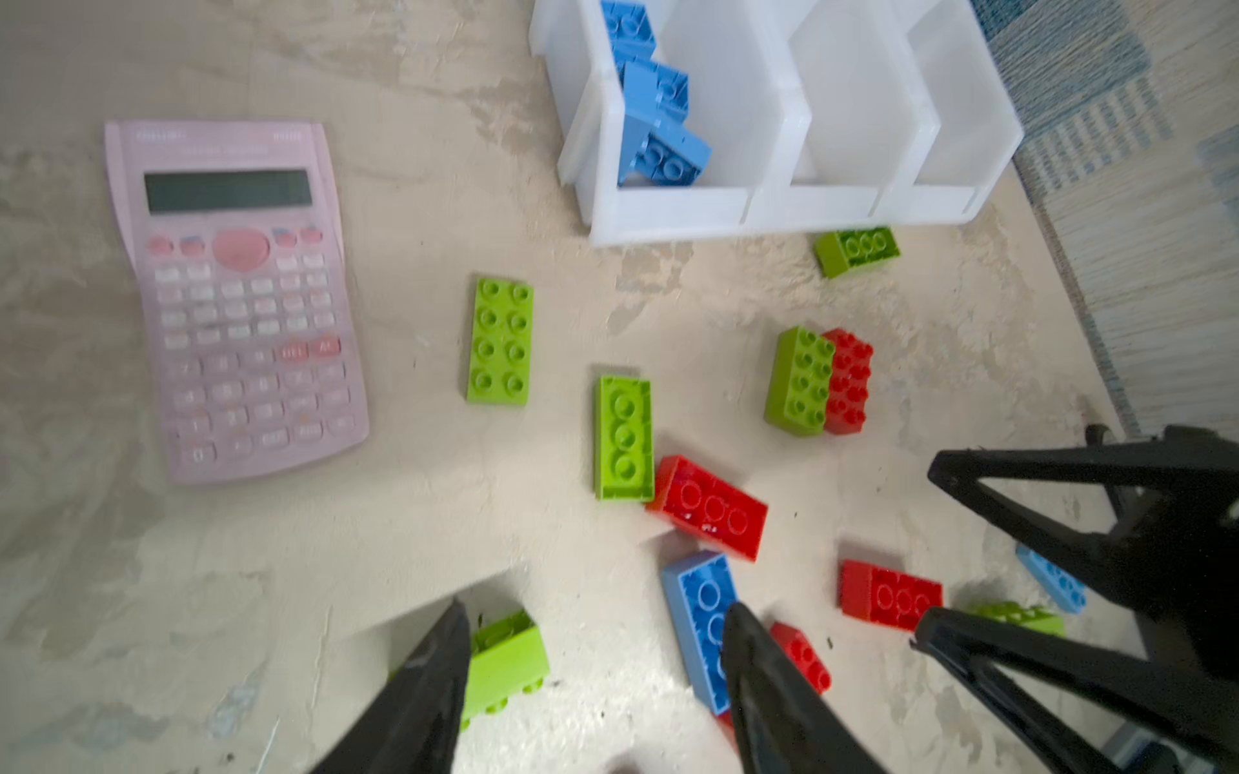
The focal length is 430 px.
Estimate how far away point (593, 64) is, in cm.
20.8
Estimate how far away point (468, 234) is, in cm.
25.0
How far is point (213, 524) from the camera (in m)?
0.183
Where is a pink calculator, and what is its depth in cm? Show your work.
Location: (234, 302)
Opposite edges: (211, 121), (271, 473)
Span in the image = √((271 − 211)² + (473 − 121)²) = 357 px
Actual span ≈ 15.4 cm
Depth = focal length × actual span / span in the image = 430 × 15.4 / 357 = 18.5 cm
